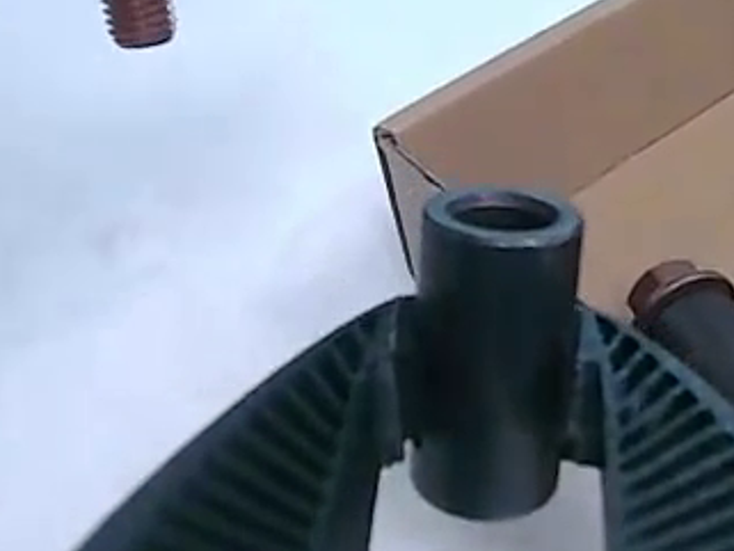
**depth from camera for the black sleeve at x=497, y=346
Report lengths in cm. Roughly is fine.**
about 12 centimetres

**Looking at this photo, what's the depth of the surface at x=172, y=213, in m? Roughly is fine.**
about 0.25 metres

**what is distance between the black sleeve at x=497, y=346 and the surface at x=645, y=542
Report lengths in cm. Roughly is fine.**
about 3 centimetres

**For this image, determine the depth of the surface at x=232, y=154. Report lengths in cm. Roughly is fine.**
about 27 centimetres

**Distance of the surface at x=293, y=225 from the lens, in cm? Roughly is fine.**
about 24 centimetres

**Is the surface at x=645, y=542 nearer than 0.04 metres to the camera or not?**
no

